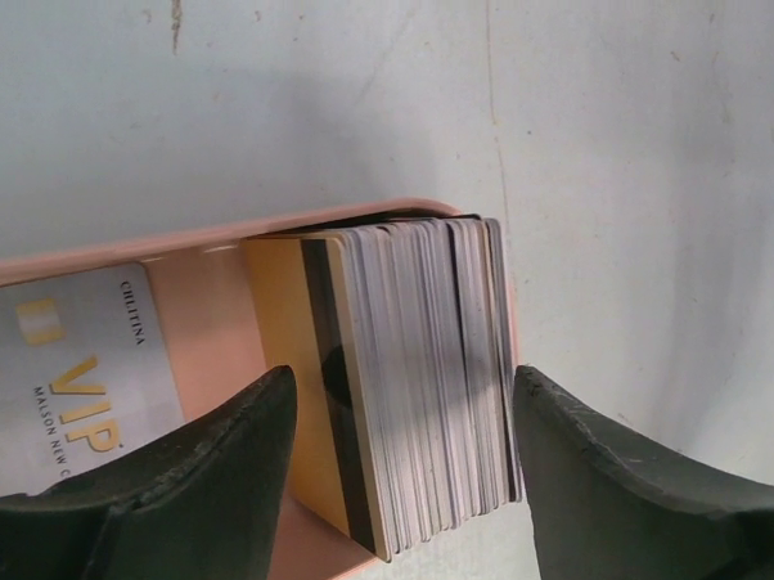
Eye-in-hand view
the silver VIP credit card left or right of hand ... Left
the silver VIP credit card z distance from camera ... 14.5 centimetres
